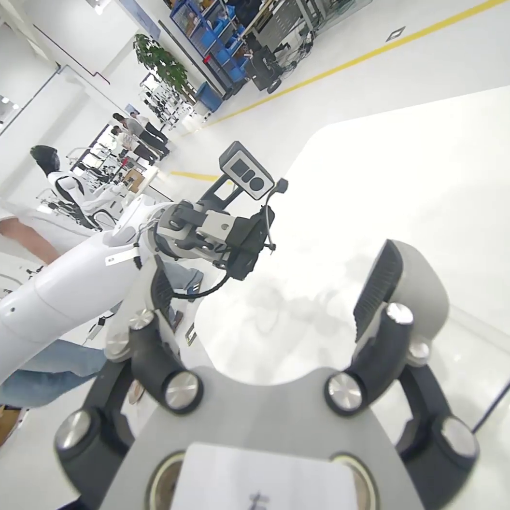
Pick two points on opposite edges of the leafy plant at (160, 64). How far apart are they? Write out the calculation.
Actual span ≈ 49.5 cm
Opposite edges: (154, 72), (170, 53)
Apparent span = √((170 − 154)² + (72 − 53)²) = 25 px
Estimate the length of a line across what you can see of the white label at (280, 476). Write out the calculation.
Actual span ≈ 3.5 cm
Opposite edges: (179, 476), (352, 476)
Apparent span = 352 − 179 = 173 px
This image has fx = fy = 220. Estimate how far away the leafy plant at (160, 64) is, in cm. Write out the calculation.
Depth = focal length × actual span / apparent span = 220 × 49.5 / 25 = 435.6 cm
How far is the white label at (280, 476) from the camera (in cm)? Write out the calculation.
Depth = focal length × actual span / apparent span = 220 × 3.5 / 173 = 4.5 cm
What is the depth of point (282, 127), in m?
2.480
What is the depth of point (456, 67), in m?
1.322
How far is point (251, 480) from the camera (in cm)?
4.3
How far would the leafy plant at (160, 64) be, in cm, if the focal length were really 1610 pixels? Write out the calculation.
Depth = focal length × actual span / apparent span = 1610 × 49.5 / 25 = 3187.8 cm
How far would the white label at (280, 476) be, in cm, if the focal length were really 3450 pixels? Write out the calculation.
Depth = focal length × actual span / apparent span = 3450 × 3.5 / 173 = 69.8 cm
